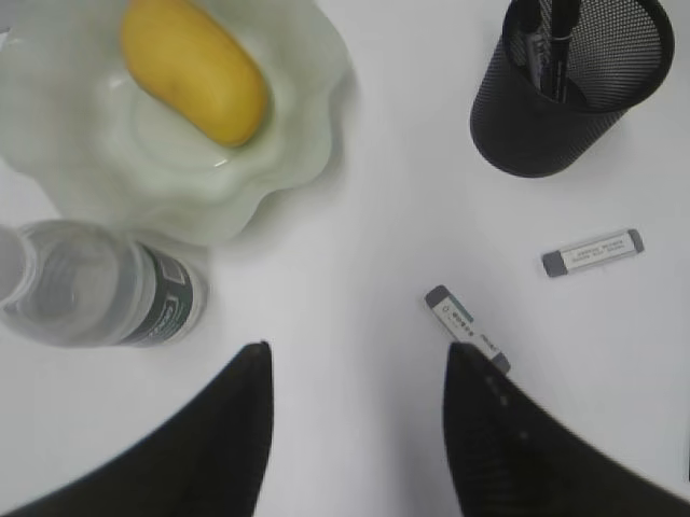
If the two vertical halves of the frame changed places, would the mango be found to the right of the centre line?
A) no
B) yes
B) yes
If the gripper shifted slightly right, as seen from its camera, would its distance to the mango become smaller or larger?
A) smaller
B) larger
B) larger
